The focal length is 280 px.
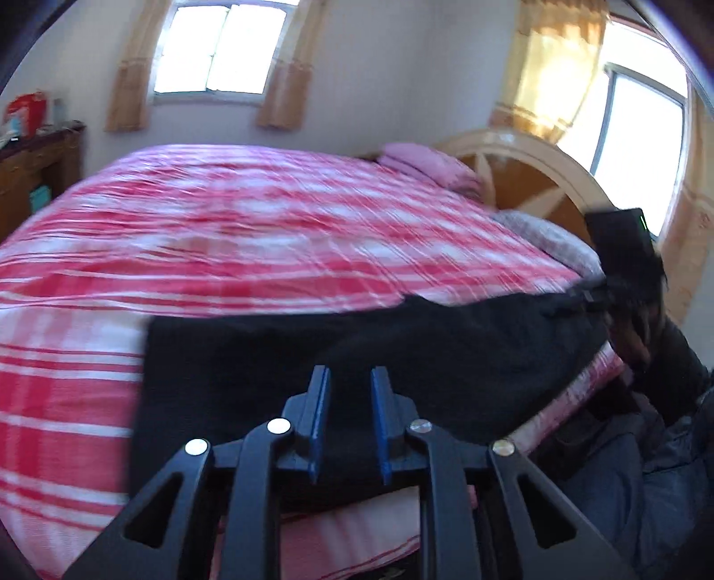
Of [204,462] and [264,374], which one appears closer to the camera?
[204,462]

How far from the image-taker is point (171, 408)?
0.414ft

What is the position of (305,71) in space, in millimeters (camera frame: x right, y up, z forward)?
(-335, 1800, 1514)

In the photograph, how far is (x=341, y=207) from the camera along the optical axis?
21.70 inches

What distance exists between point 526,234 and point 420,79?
6.319ft

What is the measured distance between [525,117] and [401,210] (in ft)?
4.329

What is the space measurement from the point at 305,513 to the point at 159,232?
1.171ft

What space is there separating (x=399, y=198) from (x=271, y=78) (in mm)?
1728

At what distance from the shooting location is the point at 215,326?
0.576 feet

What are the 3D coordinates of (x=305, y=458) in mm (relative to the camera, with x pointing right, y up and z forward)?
(-12, -44, 68)

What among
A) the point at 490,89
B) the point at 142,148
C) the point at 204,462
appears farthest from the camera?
the point at 142,148

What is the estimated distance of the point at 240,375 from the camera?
15.8cm

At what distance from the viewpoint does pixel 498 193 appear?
1.343 meters

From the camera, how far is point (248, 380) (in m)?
0.158

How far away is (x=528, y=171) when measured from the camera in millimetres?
1134

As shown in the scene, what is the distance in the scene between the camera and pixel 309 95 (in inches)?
68.03

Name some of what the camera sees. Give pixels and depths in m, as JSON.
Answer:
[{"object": "curved wooden headboard", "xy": [527, 165], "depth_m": 1.130}]

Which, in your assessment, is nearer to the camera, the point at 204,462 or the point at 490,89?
the point at 204,462
